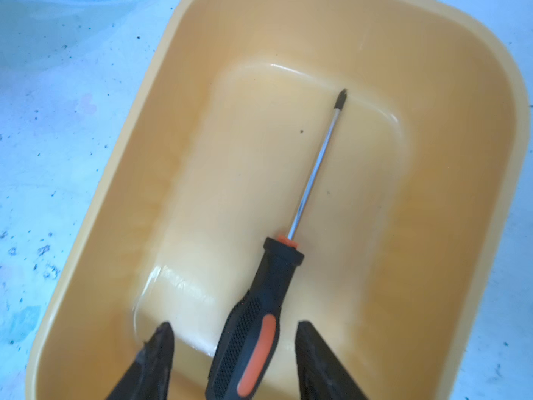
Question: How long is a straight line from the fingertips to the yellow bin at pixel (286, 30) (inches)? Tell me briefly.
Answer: 6.0 in.

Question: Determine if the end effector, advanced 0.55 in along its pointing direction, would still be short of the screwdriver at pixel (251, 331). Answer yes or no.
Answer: Yes

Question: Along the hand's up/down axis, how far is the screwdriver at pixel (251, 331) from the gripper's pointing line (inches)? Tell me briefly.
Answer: The screwdriver at pixel (251, 331) is 1.7 in down.

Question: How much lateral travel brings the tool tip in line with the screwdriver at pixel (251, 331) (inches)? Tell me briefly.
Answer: It comes to 0.3 in right.

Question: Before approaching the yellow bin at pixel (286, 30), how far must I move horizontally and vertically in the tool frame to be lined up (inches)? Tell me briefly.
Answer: Shift 1.1 in right and 3.8 in up.

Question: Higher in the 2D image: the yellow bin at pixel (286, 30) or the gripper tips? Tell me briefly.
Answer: The yellow bin at pixel (286, 30) is higher in the 2D image.

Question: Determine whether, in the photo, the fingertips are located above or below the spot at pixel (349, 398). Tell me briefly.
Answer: The fingertips appear above the spot at pixel (349, 398) in the photo.

